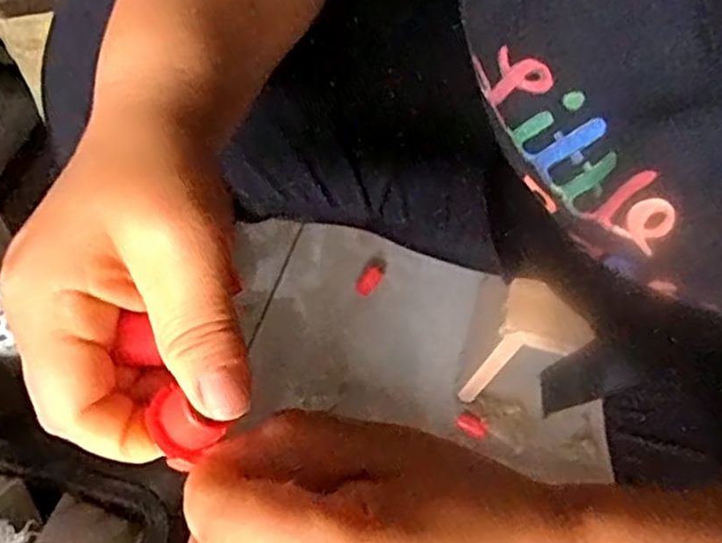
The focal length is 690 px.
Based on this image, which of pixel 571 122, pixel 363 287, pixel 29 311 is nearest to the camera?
pixel 29 311

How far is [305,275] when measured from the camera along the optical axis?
0.846m

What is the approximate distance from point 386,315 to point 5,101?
2.249ft

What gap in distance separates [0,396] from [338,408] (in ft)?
1.153

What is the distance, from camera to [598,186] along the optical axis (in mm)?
263

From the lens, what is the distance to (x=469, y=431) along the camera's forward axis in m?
0.761

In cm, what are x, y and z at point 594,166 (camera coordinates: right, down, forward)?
(9.0, -4.0, 26.5)

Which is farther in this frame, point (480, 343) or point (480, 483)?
point (480, 343)

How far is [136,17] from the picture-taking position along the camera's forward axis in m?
0.244

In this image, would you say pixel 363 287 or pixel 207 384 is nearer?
pixel 207 384

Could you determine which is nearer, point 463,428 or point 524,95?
point 524,95

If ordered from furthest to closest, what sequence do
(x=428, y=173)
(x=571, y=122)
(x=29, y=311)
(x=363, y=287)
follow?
1. (x=363, y=287)
2. (x=428, y=173)
3. (x=571, y=122)
4. (x=29, y=311)

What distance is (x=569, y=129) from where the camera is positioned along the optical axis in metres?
0.268

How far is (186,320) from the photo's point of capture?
0.200 metres

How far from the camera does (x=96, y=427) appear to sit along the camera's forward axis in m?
0.196

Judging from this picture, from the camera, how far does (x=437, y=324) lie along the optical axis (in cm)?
84.4

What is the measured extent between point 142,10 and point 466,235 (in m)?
0.257

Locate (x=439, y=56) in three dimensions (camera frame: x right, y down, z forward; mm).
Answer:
(47, -127, 411)

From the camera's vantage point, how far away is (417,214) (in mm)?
435

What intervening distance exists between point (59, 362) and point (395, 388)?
2.114 feet

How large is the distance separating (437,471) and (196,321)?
84mm

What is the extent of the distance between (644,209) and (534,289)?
0.282 metres

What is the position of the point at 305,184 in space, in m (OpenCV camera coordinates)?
(-0.034, -0.052, 0.419)
